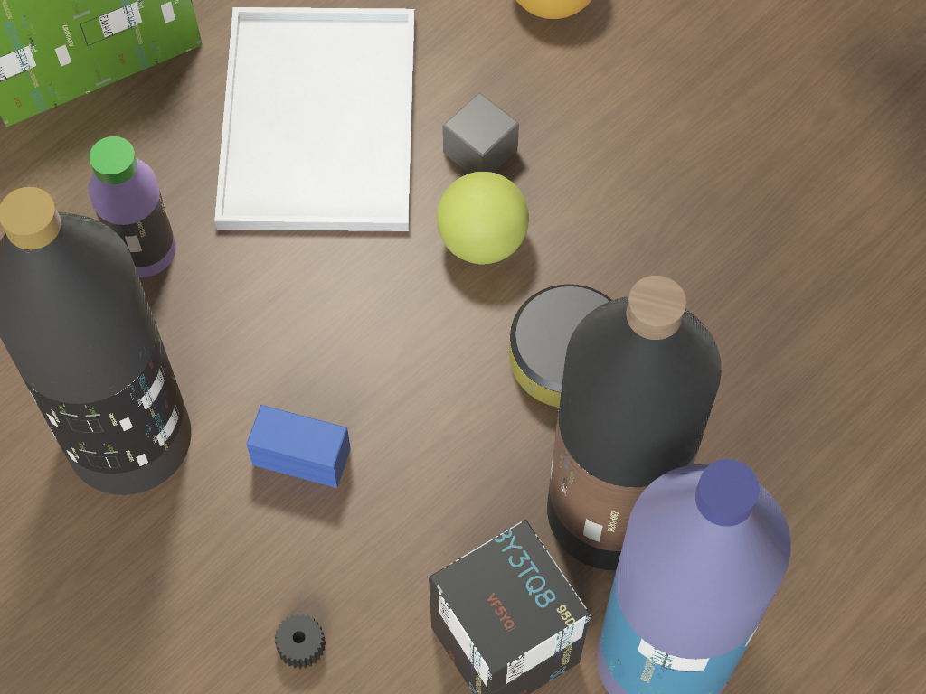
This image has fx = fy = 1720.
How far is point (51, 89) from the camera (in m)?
1.30
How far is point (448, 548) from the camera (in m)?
1.16
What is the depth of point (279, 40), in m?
1.34
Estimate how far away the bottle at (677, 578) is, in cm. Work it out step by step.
Real size ≈ 8.7 cm
Edges: (618, 563), (769, 601)
Size in pixels = sqrt((769 - 618)^2 + (601 - 563)^2) = 156 px
Depth = focal length * real size / size in pixels = 1720 * 8.7 / 156 = 95.9 cm
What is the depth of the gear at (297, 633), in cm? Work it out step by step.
Real size ≈ 3.3 cm
Edges: (293, 616), (306, 666)
Size in pixels = sqrt((306 - 293)^2 + (666 - 616)^2) = 52 px
Depth = focal length * real size / size in pixels = 1720 * 3.3 / 52 = 109.2 cm
